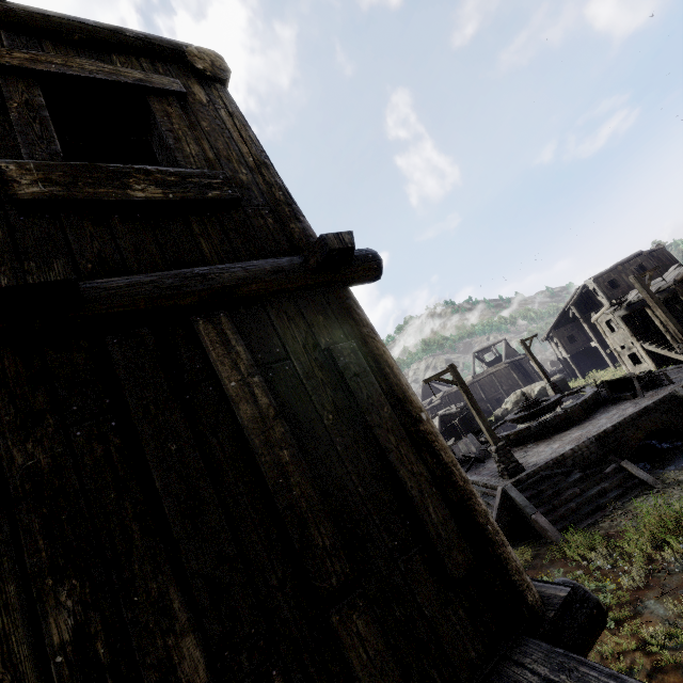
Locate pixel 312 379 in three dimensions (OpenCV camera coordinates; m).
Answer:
(-0.19, 0.25, 2.24)

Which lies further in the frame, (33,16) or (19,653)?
(33,16)

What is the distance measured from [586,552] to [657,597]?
2.23m

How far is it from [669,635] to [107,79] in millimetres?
11056

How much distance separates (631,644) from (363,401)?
8.26 meters

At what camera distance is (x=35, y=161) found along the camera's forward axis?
210 centimetres

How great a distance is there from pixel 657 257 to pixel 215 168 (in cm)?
4401

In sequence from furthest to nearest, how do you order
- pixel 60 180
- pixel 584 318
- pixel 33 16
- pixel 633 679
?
pixel 584 318, pixel 33 16, pixel 60 180, pixel 633 679

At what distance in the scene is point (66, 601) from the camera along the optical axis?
1340 mm

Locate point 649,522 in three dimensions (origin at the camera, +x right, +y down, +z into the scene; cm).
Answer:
(771, 453, 855)

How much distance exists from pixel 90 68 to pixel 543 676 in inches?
191

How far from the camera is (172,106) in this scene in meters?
2.88

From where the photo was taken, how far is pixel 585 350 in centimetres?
4081

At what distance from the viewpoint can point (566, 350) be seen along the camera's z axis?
37.6 metres

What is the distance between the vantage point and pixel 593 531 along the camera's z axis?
32.8 feet

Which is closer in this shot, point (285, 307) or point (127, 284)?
point (127, 284)

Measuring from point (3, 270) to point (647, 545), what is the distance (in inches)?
476

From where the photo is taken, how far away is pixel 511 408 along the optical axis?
114 ft

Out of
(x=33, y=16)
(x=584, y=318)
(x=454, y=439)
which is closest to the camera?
(x=33, y=16)

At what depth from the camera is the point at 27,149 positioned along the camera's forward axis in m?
2.17

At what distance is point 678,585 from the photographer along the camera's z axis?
6.93 meters

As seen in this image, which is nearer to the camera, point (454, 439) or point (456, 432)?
point (454, 439)

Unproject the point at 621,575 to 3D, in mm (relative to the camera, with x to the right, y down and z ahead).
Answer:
(6473, 5412, 7891)
